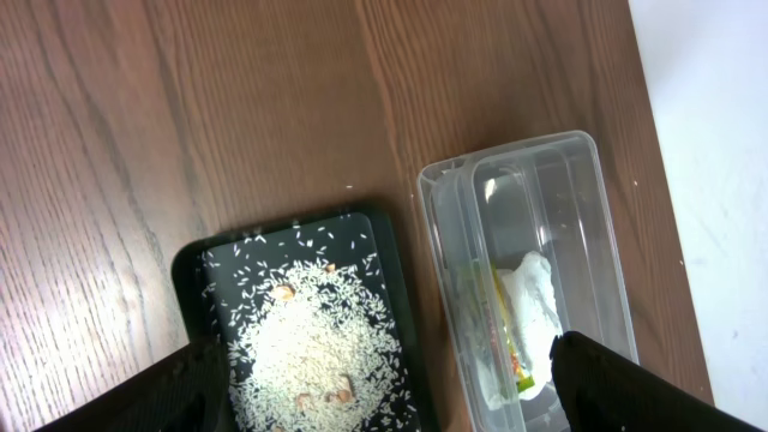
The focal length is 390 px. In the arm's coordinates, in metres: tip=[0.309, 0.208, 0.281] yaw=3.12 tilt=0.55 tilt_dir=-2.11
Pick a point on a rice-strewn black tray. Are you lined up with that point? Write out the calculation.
Rice-strewn black tray: pixel (342, 238)
Going straight down, the gripper lands at: (296, 256)
Offset right in the image ≈ 0.045 m
Offset up in the image ≈ 0.017 m
Image right, in the arm's axes = (cos(yaw), sin(yaw)) = (cos(3.12), sin(3.12)) = (-1.000, 0.022)
Image up, in the arm's axes = (-sin(yaw), cos(yaw)) = (-0.022, -1.000)
Move = offset right × image right + offset up × image up = 0.045 × (-1.000, 0.022) + 0.017 × (-0.022, -1.000) = (-0.045, -0.016) m
Target = tip + move = (0.309, 0.208) + (-0.045, -0.016) = (0.264, 0.192) m
Distance to move = √((-0.045)² + (-0.016)²) = 0.048 m
Lined up (within 0.02 m)? 0.048 ≥ 0.02, so no
